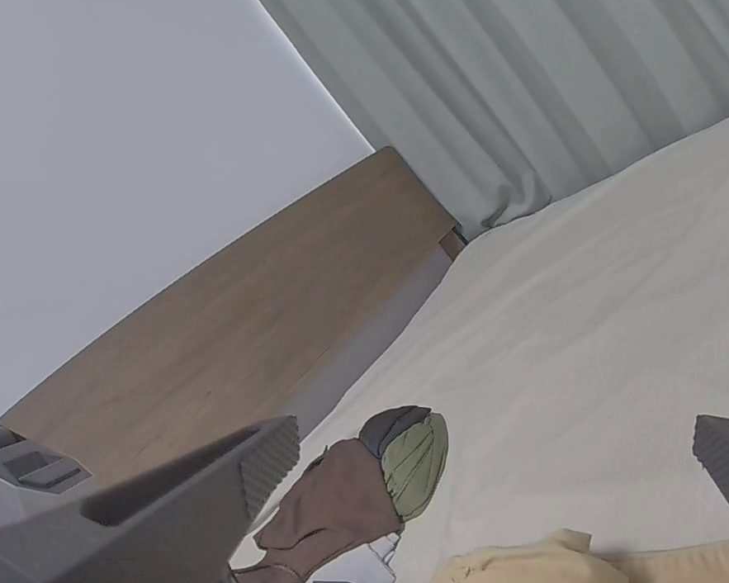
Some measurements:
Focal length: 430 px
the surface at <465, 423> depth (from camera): 64 cm.
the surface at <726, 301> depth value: 38 cm.
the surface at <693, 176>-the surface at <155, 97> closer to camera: The surface at <693, 176>.
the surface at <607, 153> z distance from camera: 103 cm.
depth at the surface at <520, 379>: 62 cm.
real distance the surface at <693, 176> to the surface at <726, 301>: 44 cm.
